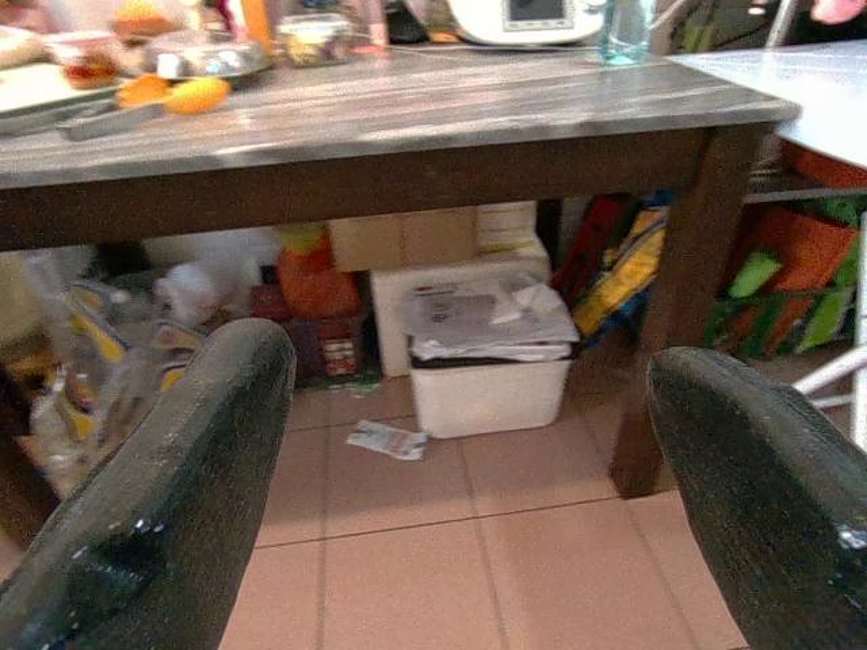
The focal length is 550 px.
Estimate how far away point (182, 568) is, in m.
0.061
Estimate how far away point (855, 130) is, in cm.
52.7
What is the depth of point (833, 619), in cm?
6.1
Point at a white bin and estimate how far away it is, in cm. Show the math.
Position in the image: (468, 400)
Endpoints: (415, 403), (561, 395)
Apparent span = √((561 − 415)² + (403 − 395)²) = 146 px
True span ≈ 28.7 cm
Distance from the camera = focal length × true span ÷ apparent span = 550 × 28.7 ÷ 146 = 108.1 cm
